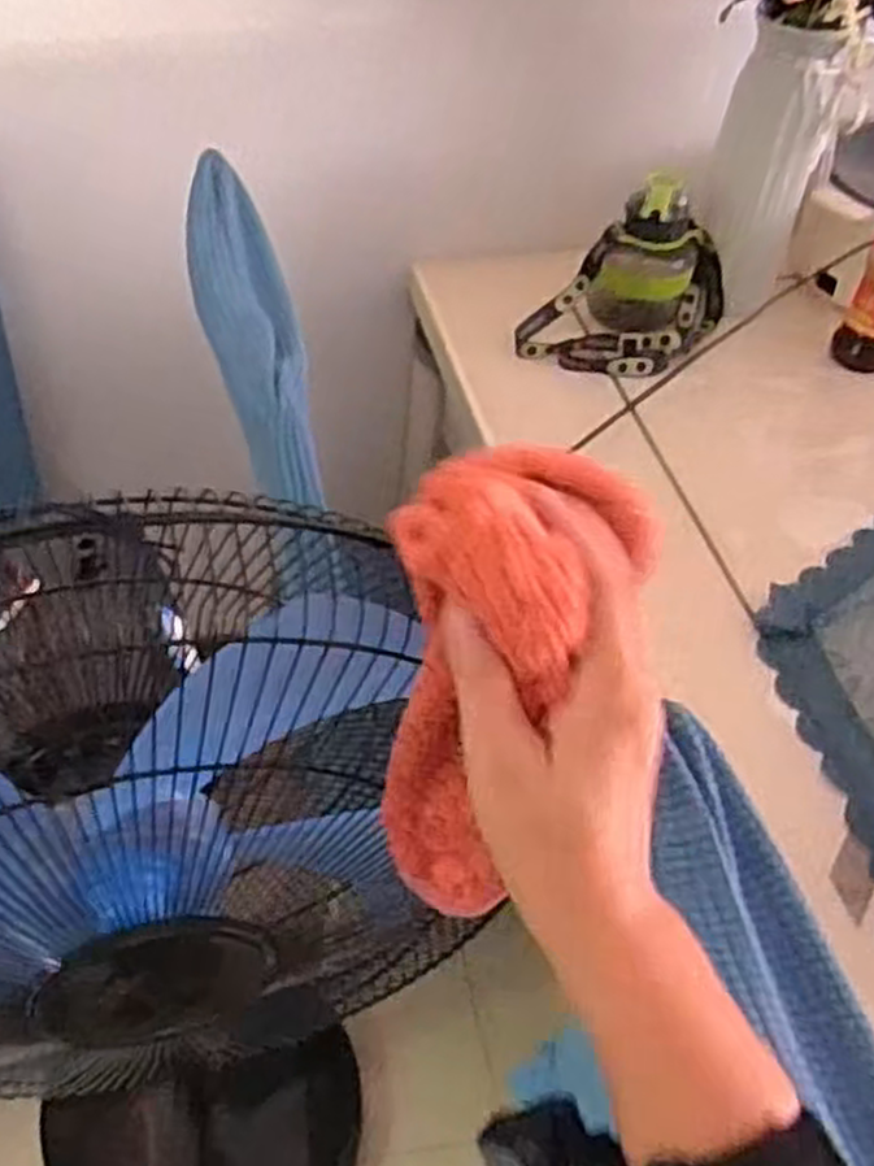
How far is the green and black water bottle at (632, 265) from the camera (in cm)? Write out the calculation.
Opposite edges: (678, 181), (524, 359)
Physical size ≈ 26.2 cm
Apparent size = √((678 − 524)² + (359 − 181)²) = 235 px
Focal length ≈ 1030 px
Distance = focal length × physical size / apparent size = 1030 × 26.2 / 235 = 114.8 cm
